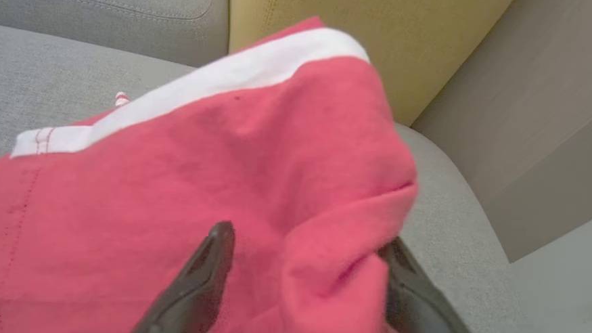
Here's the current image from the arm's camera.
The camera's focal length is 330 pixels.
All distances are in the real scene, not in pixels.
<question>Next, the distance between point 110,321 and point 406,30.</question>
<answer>43.2 centimeters</answer>
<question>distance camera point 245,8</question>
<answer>45.0 centimeters</answer>
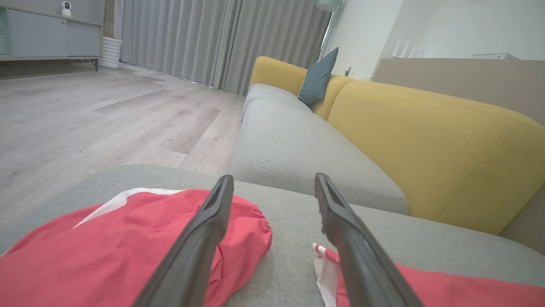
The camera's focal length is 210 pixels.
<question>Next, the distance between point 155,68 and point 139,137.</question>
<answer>272.2 centimeters</answer>
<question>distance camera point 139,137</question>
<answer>120.5 centimeters</answer>
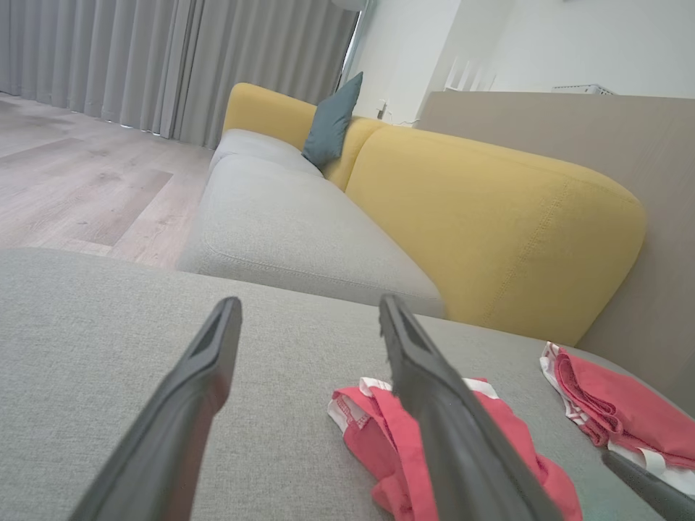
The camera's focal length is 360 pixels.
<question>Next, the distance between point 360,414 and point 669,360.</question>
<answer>77.6 centimeters</answer>
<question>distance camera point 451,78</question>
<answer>185.9 centimeters</answer>
